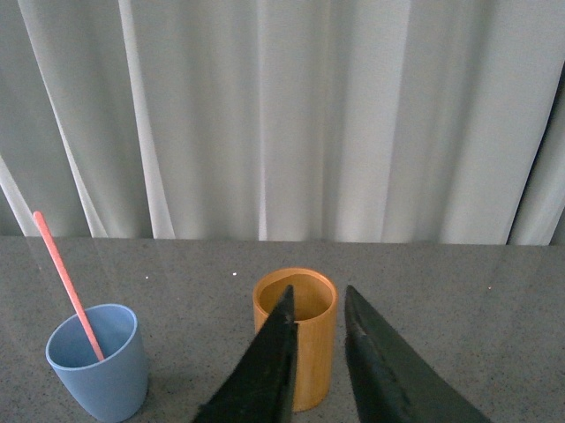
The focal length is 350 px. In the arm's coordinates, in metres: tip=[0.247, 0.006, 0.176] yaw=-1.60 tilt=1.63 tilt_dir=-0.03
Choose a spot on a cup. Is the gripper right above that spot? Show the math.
Cup: pixel (109, 387)
Spot straight below the gripper: below the image
Error right in the image ≈ -0.173 m
Error up in the image ≈ 0.133 m
Image right, in the arm's axes = (cos(yaw), sin(yaw)) = (cos(-1.60), sin(-1.60)) = (-0.029, -1.000)
Image up, in the arm's axes = (-sin(yaw), cos(yaw)) = (1.000, -0.029)
Move = error right · image right + error up · image up = -0.173 · (-0.029, -1.000) + 0.133 · (1.000, -0.029) = (0.138, 0.169) m
New position = tip + move = (0.247, 0.006) + (0.138, 0.169) = (0.385, 0.175) m
Length of the move = √(0.138² + 0.169²) = 0.218 m
Lined up (within 0.02 m)? 0.218 ≥ 0.02, so no
